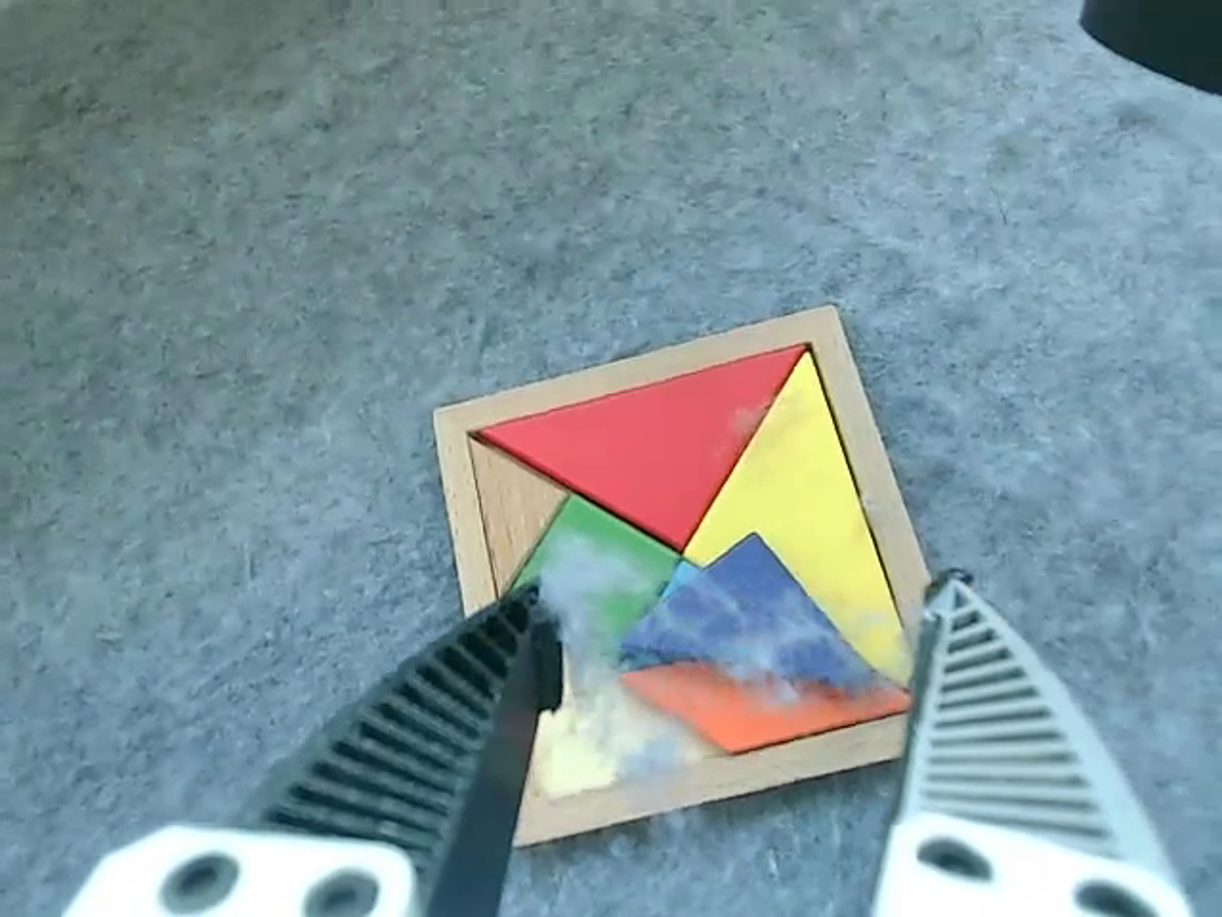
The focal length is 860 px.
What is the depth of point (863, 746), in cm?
20.9
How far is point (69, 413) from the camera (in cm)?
27.8
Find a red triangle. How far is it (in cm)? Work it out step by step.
Pixel: (652, 449)
Opposite edges: (642, 387), (684, 545)
Span in pixels = √((684 - 642)² + (545 - 387)²) = 163 px
True span ≈ 4.7 cm
Distance = focal length · true span / span in pixels = 860 · 4.7 / 163 = 24.8 cm
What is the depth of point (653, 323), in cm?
25.9
